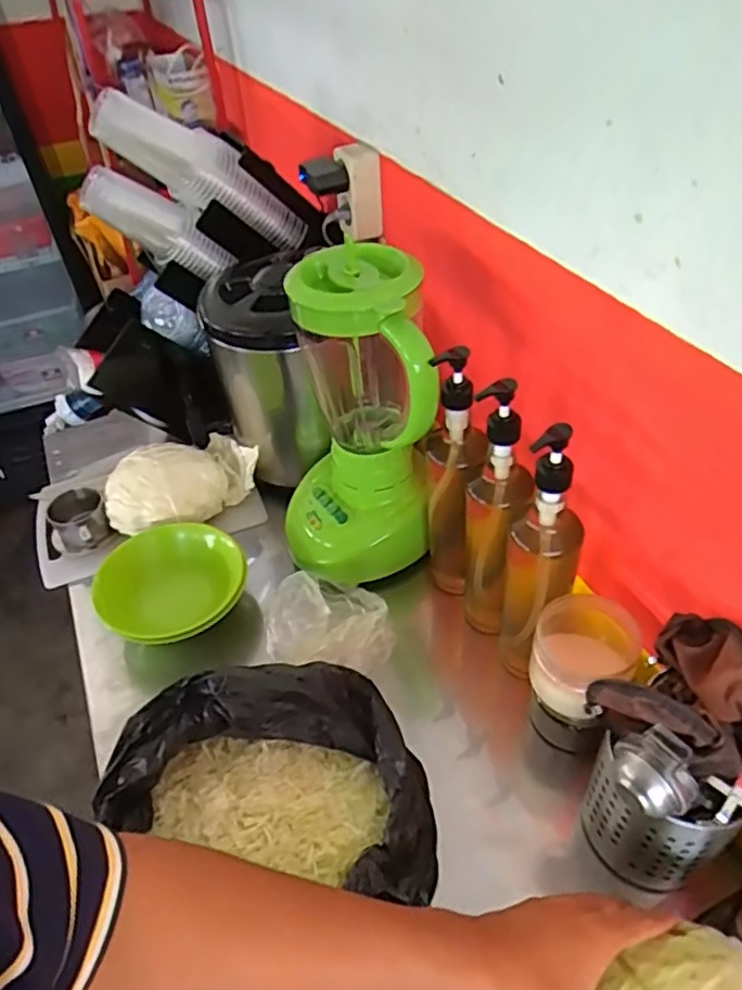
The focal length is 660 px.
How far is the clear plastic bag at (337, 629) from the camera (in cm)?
72.2
